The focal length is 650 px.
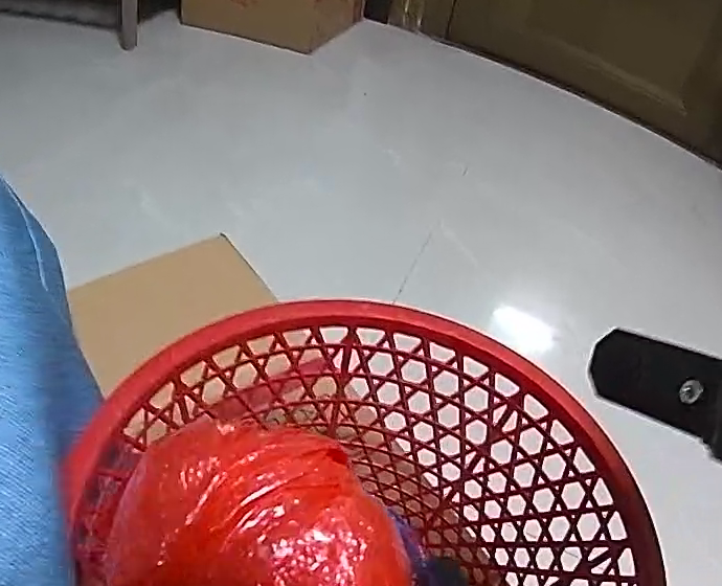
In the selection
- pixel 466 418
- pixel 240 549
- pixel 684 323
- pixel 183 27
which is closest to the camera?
pixel 240 549

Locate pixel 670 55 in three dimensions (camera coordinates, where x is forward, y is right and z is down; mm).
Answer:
(1803, 997, -792)

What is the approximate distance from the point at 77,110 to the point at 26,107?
145 mm

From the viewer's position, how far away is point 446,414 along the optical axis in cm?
32.9

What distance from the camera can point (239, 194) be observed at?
4.155 feet

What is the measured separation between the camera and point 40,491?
15.4cm

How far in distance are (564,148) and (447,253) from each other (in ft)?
2.24

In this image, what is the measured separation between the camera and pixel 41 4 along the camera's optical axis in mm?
1830

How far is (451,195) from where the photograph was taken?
4.588ft

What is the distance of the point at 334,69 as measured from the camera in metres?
1.76

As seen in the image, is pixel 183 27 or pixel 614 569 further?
pixel 183 27

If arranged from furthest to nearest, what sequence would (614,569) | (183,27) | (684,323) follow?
(183,27)
(684,323)
(614,569)

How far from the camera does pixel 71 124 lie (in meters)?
1.38

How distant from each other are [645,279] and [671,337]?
0.557ft

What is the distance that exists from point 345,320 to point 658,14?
1957mm

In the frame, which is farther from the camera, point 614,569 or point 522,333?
point 522,333

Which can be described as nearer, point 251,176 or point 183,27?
point 251,176

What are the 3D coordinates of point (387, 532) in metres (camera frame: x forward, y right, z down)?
(0.107, 0.005, 0.042)

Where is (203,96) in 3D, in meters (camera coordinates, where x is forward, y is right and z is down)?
(1.534, -0.379, -0.504)

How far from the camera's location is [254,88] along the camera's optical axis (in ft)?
5.25

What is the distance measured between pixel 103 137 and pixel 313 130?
485 mm

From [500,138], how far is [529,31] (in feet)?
1.92

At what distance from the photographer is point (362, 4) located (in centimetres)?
203.2
